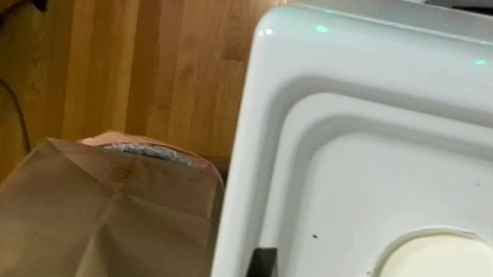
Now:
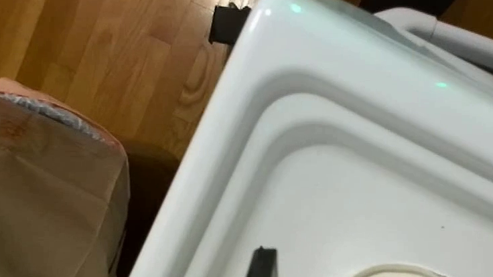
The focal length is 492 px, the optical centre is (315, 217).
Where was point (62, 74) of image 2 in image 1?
[160, 113]
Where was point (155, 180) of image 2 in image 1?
hidden
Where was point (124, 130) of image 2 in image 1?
[220, 150]
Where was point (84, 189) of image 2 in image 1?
[187, 212]
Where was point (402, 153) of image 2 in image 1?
[418, 125]
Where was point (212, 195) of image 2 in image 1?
[259, 200]
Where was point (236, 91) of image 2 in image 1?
[258, 108]
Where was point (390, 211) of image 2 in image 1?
[423, 180]
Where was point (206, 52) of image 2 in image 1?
hidden
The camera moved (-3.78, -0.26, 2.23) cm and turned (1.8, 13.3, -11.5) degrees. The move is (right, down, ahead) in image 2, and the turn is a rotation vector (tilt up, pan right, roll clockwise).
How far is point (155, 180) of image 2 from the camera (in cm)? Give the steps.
In image 1: hidden, so can't triangulate
Depth by eye: about 113.1 cm
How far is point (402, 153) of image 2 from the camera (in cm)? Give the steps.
In image 1: (418, 125)
Lens distortion: small
Corrected for the turn = (418, 125) rotated by (-1.8, -13.3, 11.5) degrees = (317, 153)
Parallax in x = 317 - 402 = -85 px
Pixels from centre = 317 - 315 = 2 px
Depth = (focal length * move right - pixels from centre * move ahead) / parallax = (492 * (-3.78) - 2 * 2.23) / (-85) = (-1859.76 - 4.46) / (-85) = -1864.22 / (-85) = 21.9 cm
